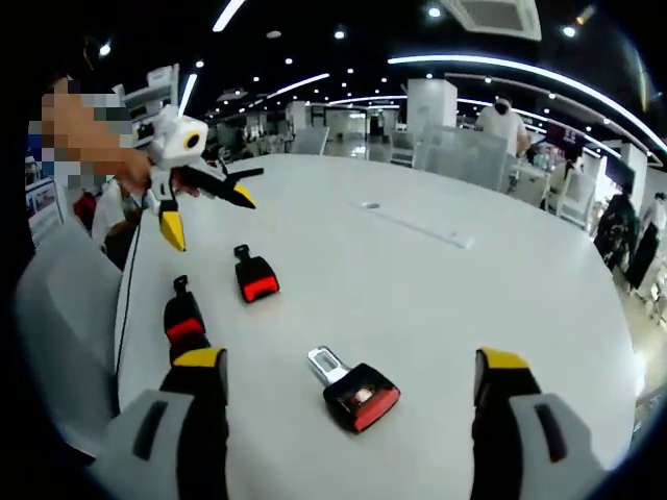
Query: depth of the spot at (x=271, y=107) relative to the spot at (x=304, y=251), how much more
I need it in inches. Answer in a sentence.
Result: Depth difference is 188.9 inches.
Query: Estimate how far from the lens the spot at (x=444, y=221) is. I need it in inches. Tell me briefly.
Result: Somewhere near 18.2 inches.
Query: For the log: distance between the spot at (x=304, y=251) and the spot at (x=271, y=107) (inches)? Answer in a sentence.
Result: I'd say 266.7 inches.
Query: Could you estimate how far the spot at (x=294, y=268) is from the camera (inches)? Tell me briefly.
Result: Depth: 12.8 inches.
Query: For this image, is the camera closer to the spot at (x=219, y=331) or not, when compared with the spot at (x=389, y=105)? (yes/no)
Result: yes
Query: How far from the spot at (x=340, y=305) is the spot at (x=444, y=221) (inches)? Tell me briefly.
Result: 13.4 inches
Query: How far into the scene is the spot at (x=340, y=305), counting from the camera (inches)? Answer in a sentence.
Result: It's 10.3 inches away.
